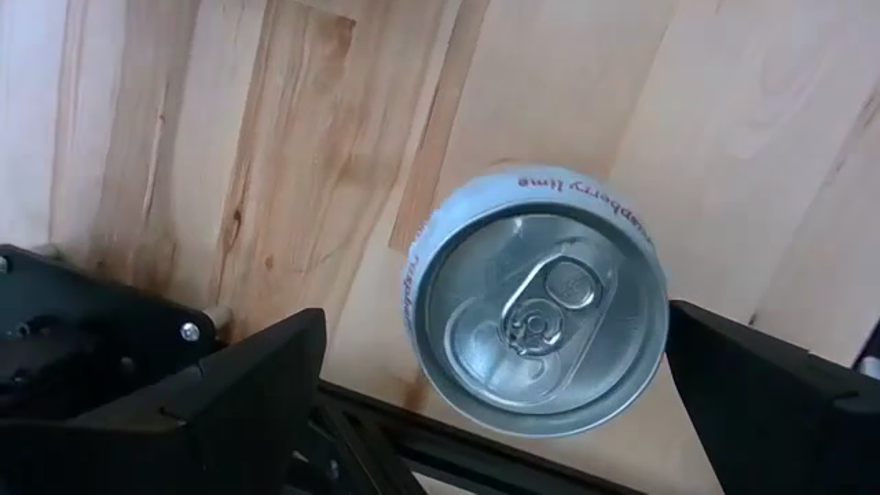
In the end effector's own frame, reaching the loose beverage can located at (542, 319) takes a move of 0.5 in to the right, 0.3 in up and 0.4 in back.
